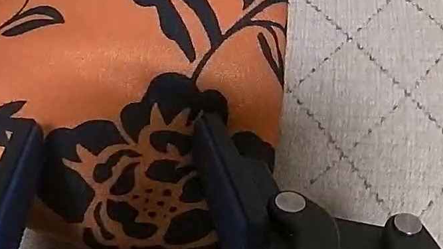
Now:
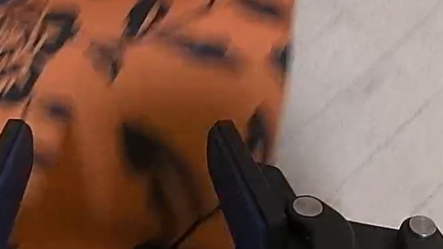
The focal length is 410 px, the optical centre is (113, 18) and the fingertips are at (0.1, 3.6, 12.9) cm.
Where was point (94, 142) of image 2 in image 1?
out of view
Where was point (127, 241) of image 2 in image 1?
[143, 70]
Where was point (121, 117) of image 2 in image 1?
out of view
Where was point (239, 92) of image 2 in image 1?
out of view
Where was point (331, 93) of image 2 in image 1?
out of view
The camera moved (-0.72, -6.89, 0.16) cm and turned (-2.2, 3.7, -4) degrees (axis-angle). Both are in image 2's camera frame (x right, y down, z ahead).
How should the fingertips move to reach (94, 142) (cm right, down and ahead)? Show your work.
In image 1: out of view, so can't triangulate
Depth: about 15.6 cm
Right of the camera: about -0.8 cm
Down from the camera: about 4.9 cm
From the fingertips = (right, down, depth) - fingertips = (-0.8, 4.9, 15.6) - (0.1, 3.6, 12.9) = (-0.9, 1.3, 2.7) cm
Would the fingertips close on that exact spot? no
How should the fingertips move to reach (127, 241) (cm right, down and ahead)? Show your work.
In image 1: (143, 70)
Lens distortion: too large to triangulate
Depth: about 12.8 cm
Right of the camera: about 0.5 cm
Down from the camera: about 7.8 cm
From the fingertips = (right, down, depth) - fingertips = (0.5, 7.8, 12.8) - (0.1, 3.6, 12.9) = (0.4, 4.2, -0.1) cm
Would the fingertips close on that exact spot? no
